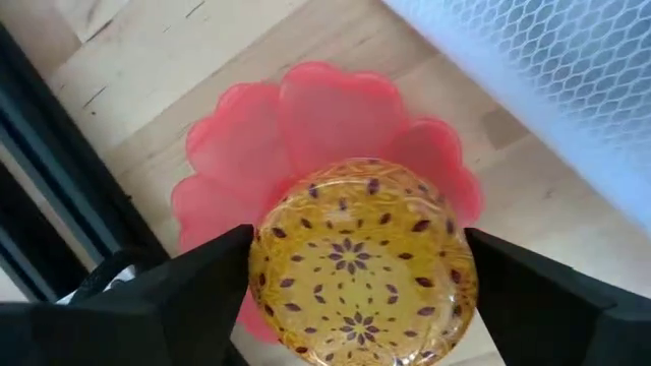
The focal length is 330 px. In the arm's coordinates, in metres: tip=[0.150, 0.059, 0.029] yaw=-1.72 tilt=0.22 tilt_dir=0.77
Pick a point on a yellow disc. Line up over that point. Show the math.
Yellow disc: pixel (362, 258)
Going straight down, the gripper lands at: (358, 243)
Gap right in the image ≈ 0.003 m
Gap up in the image ≈ 0.008 m, ignoring height (the point only appears below the landing spot because of the viewpoint)
Image right, in the arm's axes = (cos(yaw), sin(yaw)) = (cos(-1.72), sin(-1.72)) = (-0.149, -0.989)
Image up, in the arm's axes = (-sin(yaw), cos(yaw)) = (0.989, -0.149)
Move = gap right * image right + gap up * image up = 0.003 * (-0.149, -0.989) + 0.008 * (0.989, -0.149) = (0.007, -0.004) m
Target = tip + move = (0.150, 0.059) + (0.007, -0.004) = (0.157, 0.055) m
Distance to move = sqrt(0.007^2 + (-0.004)^2) = 0.008 m
Already lined up (within 0.02 m)? 0.008 < 0.02, so yes
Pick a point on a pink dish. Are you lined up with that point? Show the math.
Pink dish: pixel (304, 121)
Going straight down, the gripper lands at: (358, 243)
Gap right in the image ≈ -0.025 m
Gap up in the image ≈ 0.040 m
Image right, in the arm's axes = (cos(yaw), sin(yaw)) = (cos(-1.72), sin(-1.72)) = (-0.149, -0.989)
Image up, in the arm's axes = (-sin(yaw), cos(yaw)) = (0.989, -0.149)
Move = gap right * image right + gap up * image up = -0.025 * (-0.149, -0.989) + 0.040 * (0.989, -0.149) = (0.043, 0.019) m
Target = tip + move = (0.150, 0.059) + (0.043, 0.019) = (0.193, 0.078) m
Distance to move = sqrt(0.043^2 + 0.019^2) = 0.047 m
Lined up (within 0.02 m)? 0.047 >= 0.02, so no
